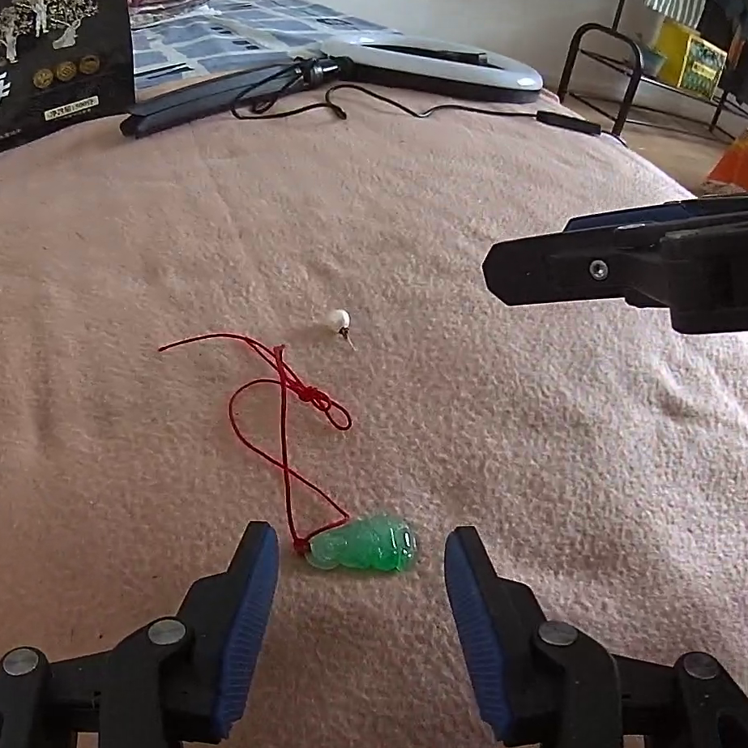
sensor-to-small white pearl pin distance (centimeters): 18.9
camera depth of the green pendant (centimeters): 13.7
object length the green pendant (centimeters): 3.1
